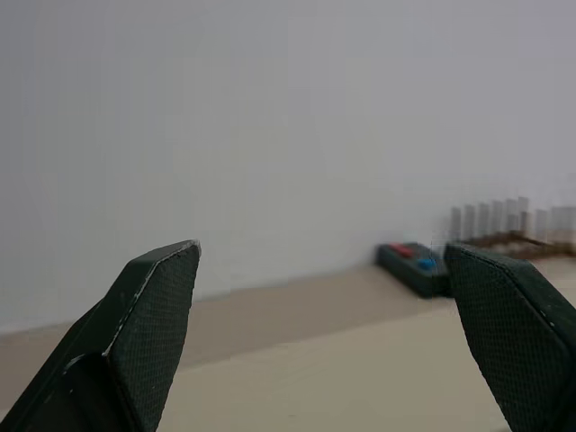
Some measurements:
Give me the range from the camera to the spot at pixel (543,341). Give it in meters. ~0.064 meters.
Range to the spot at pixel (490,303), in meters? ~0.080 meters.
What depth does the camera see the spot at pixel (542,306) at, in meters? ~0.066 meters.
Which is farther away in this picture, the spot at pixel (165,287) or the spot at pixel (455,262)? The spot at pixel (455,262).
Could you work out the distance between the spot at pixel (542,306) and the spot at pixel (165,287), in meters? ~0.076 meters.
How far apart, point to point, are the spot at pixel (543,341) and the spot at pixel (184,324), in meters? ~0.079 meters.
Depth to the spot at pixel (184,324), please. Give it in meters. ~0.092 meters.
